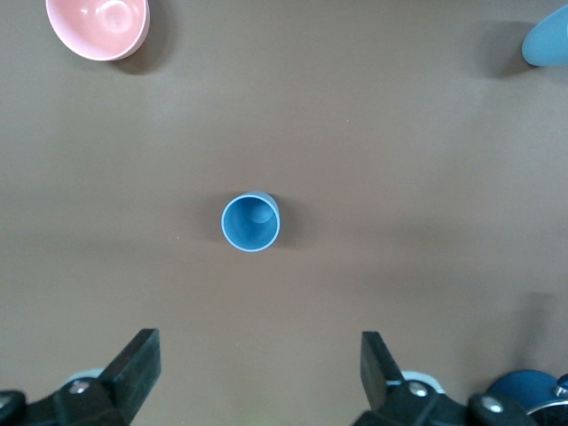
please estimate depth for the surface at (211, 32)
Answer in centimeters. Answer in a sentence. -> From where the picture was taken, the surface at (211, 32) is about 50.7 cm away.
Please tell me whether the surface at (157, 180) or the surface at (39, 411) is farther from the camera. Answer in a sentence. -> Comparing the surface at (157, 180) with the surface at (39, 411), the object at greater depth is the surface at (157, 180).
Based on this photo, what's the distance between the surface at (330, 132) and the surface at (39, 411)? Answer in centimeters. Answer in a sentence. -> The surface at (39, 411) lies at a distance from the surface at (330, 132) of about 49.1 cm.
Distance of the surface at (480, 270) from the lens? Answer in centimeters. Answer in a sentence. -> The camera sees the surface at (480, 270) at a depth of 57.5 cm.
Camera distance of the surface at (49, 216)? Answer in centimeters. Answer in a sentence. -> Looking through the camera, the surface at (49, 216) is about 58.1 cm away.
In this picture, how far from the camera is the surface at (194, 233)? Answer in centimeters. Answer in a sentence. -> The estimated depth of the surface at (194, 233) from the camera is 57.8 cm.
